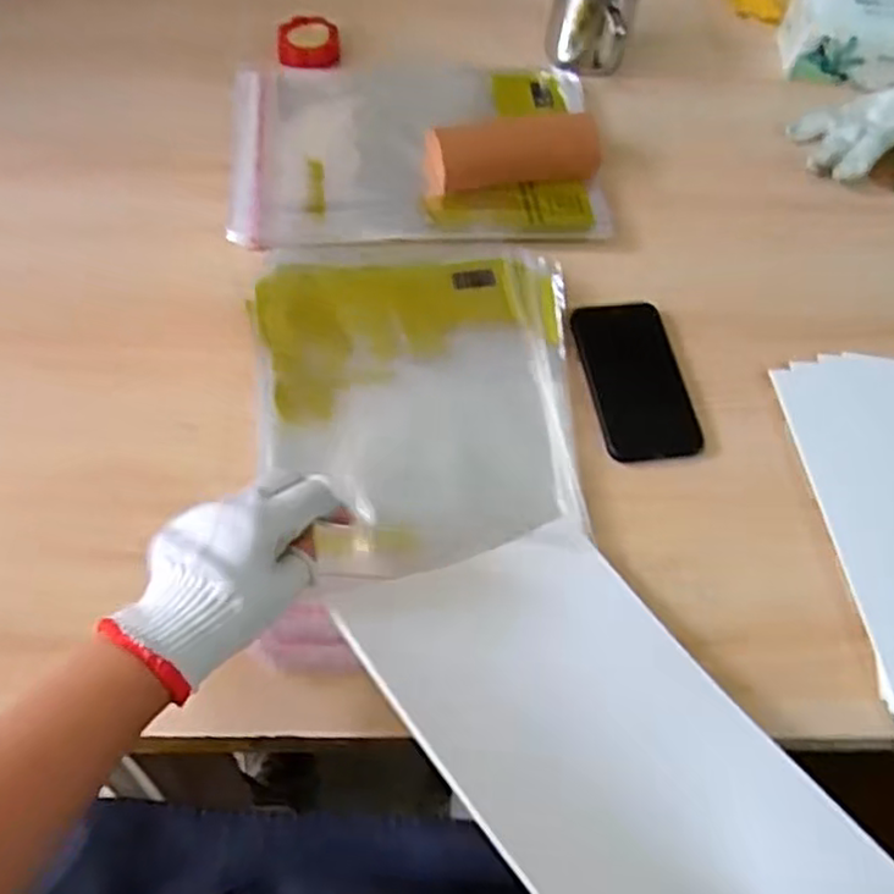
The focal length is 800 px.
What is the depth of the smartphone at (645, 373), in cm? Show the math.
Edges: (611, 304), (660, 461)
Real size parallel to the image plane ≈ 13.0 cm
Apparent size = √((660 − 611)² + (461 − 304)²) = 164 px
Depth = focal length × real size / apparent size = 800 × 13.0 / 164 = 63.4 cm
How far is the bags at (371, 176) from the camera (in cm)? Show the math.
Edges: (227, 205), (605, 200)
Real size parallel to the image plane ≈ 36.0 cm
Apparent size = √((605 − 227)² + (205 − 200)²) = 378 px
Depth = focal length × real size / apparent size = 800 × 36.0 / 378 = 76.2 cm
